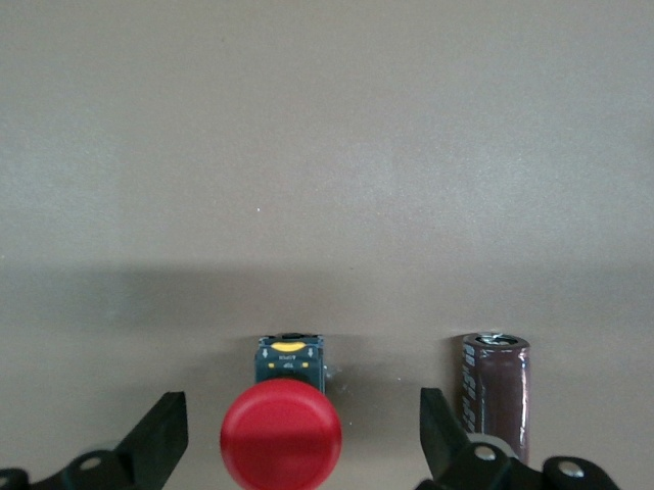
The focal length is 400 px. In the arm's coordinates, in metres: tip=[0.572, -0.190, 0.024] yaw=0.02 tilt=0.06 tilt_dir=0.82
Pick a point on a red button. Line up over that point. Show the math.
Red button: pixel (281, 434)
Going straight down, the gripper lands at: (305, 399)
Offset right in the image ≈ -0.006 m
Offset up in the image ≈ 0.006 m (measured parallel to the ground, though from here the point appears below the landing spot)
Image right, in the arm's axes = (cos(yaw), sin(yaw)) = (cos(0.02), sin(0.02)) = (1.000, 0.020)
Image up, in the arm's axes = (-sin(yaw), cos(yaw)) = (-0.020, 1.000)
Move = offset right × image right + offset up × image up = -0.006 × (1.000, 0.020) + 0.006 × (-0.020, 1.000) = (-0.006, 0.006) m
New position = tip + move = (0.572, -0.190) + (-0.006, 0.006) = (0.566, -0.184) m
Length of the move = √((-0.006)² + 0.006²) = 0.008 m
Already lined up (within 0.02 m)? 0.008 < 0.02, so yes
